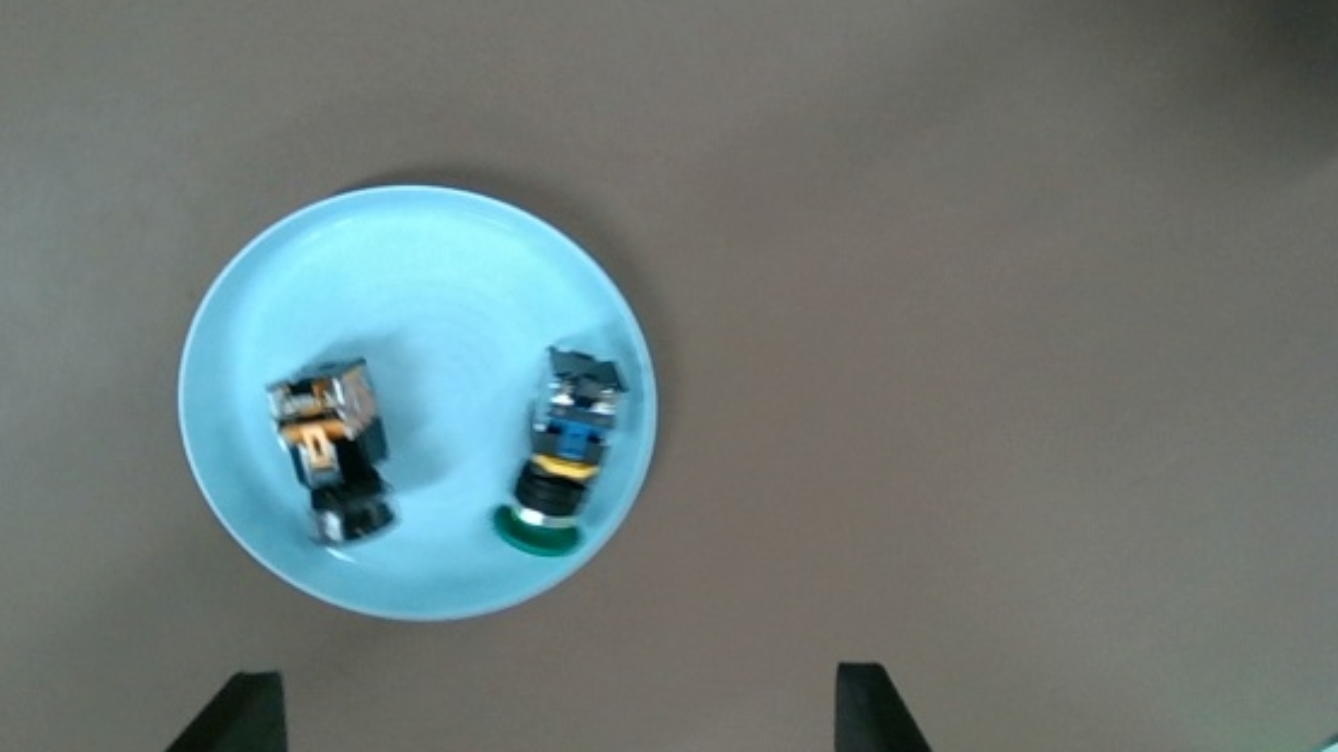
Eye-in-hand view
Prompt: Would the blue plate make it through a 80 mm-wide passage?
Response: No

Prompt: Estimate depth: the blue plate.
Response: 373 mm

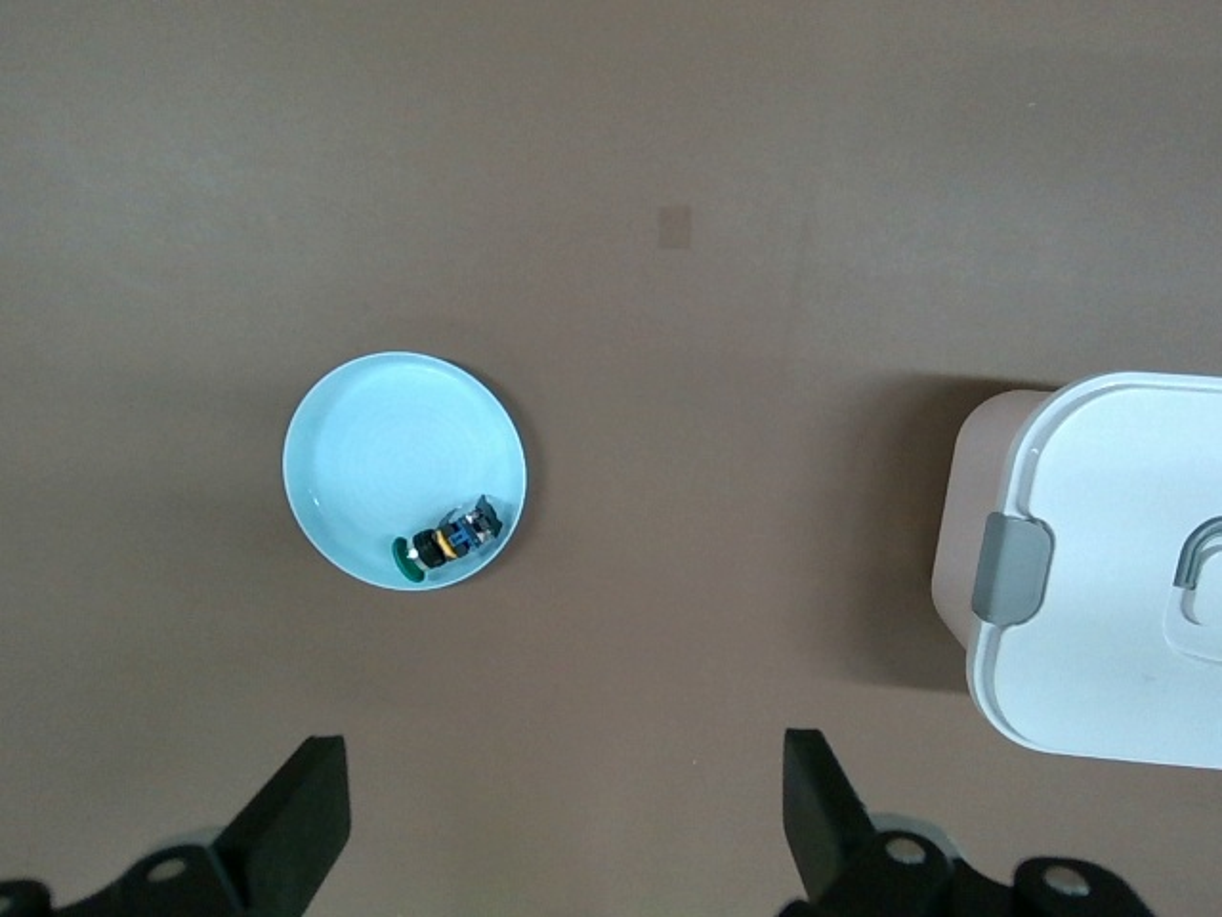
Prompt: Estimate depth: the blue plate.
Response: 573 mm

